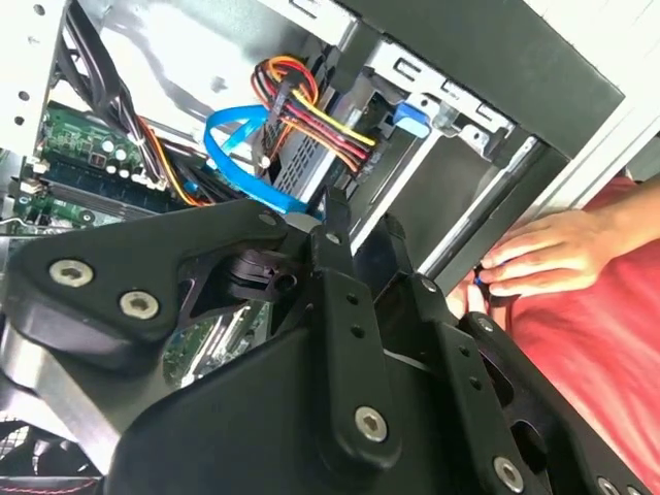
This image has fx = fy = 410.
1. i need the depth for pixel <191, 40>
Measure in meters. Roughly is fine.
0.29 meters
2. i need the depth for pixel <154, 29>
Measure in meters. Roughly is fine.
0.28 meters
3. i need the depth for pixel <403, 303>
Measure in meters. Roughly is fine.
0.11 meters
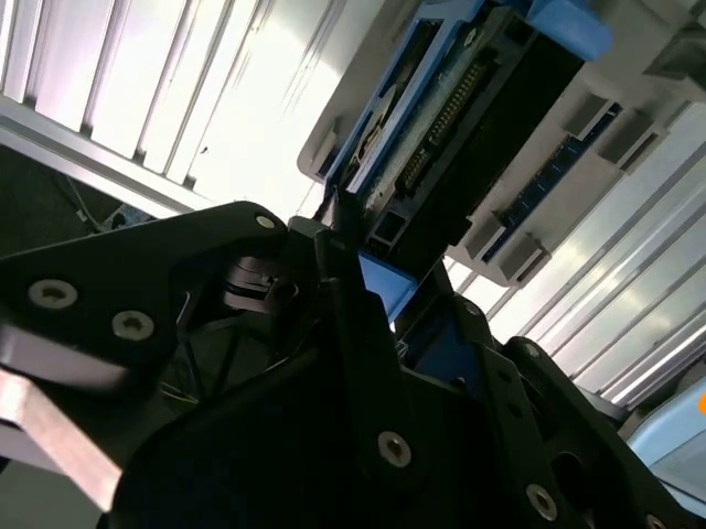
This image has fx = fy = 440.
4. i need the depth for pixel <255, 251>
Measure in meters. Roughly is fine.
0.10 meters
5. i need the depth for pixel <435, 73>
Measure in meters. Roughly is fine.
0.13 meters
6. i need the depth for pixel <474, 150>
Measure in meters. Roughly is fine.
0.11 meters
